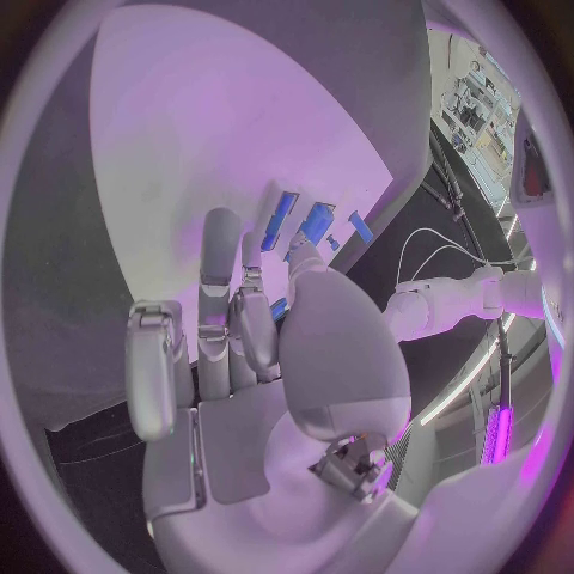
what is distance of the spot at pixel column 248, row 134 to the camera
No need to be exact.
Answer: ~75mm
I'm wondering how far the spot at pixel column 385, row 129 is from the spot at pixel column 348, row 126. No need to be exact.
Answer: ~76mm
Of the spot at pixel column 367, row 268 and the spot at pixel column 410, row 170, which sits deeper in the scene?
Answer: the spot at pixel column 367, row 268
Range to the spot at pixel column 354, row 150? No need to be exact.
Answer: ~130mm
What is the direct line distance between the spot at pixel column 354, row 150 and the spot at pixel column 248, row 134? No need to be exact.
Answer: ~115mm
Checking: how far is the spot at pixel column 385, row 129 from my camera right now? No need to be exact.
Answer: ~128mm
